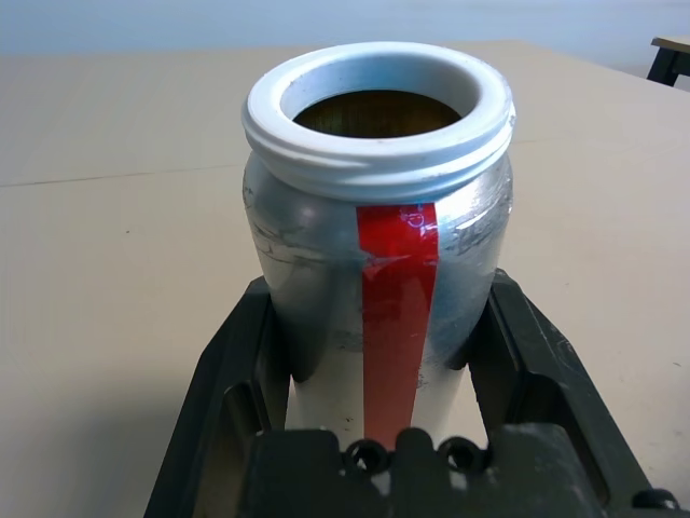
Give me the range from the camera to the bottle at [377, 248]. About 6.7cm.
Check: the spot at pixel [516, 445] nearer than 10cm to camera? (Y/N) Y.
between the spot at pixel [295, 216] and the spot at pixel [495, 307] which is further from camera The spot at pixel [495, 307].
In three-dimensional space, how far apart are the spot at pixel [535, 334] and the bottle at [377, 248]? About 4.0cm.
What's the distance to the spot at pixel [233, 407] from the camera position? About 7.6cm.
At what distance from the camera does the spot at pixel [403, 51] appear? About 8.1cm.
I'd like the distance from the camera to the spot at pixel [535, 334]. About 8.4cm.
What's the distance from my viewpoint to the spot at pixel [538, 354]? About 7.9cm.
